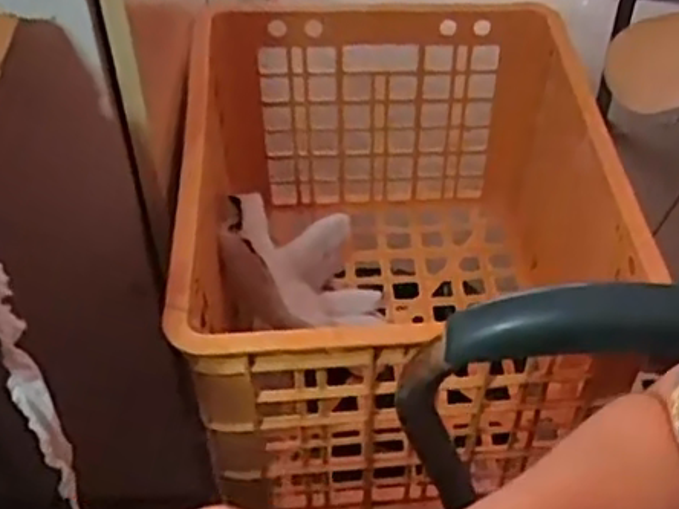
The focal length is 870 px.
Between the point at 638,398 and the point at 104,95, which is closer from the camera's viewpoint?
the point at 638,398

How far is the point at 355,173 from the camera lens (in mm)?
1083

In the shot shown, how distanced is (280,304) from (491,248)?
0.319 meters

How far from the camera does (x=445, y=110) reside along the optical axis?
3.370 feet

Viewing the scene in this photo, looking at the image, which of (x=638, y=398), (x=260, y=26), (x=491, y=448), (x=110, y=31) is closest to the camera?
(x=638, y=398)

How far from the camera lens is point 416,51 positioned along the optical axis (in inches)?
37.65

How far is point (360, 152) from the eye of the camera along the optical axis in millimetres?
1061

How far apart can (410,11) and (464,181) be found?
243mm

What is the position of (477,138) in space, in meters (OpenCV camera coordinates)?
(0.170, -0.141, 1.058)

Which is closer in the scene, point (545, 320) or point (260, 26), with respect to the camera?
point (545, 320)

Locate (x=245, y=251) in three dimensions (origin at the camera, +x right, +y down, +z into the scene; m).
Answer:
(-0.086, -0.002, 0.842)

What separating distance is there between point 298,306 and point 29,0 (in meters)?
0.430

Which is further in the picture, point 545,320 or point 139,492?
point 139,492

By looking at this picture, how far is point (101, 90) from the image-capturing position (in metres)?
0.623

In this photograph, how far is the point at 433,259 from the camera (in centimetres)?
105.7

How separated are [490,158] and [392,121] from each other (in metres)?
0.137

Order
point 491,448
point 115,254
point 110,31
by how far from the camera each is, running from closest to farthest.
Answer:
point 110,31 → point 115,254 → point 491,448

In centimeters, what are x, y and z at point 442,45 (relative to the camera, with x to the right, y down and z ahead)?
(11.4, -22.7, 95.1)

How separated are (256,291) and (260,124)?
243mm

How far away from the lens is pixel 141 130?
676 millimetres

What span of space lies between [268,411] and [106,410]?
1.753 ft

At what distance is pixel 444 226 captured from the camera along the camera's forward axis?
3.593 feet

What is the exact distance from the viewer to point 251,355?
62.3 cm
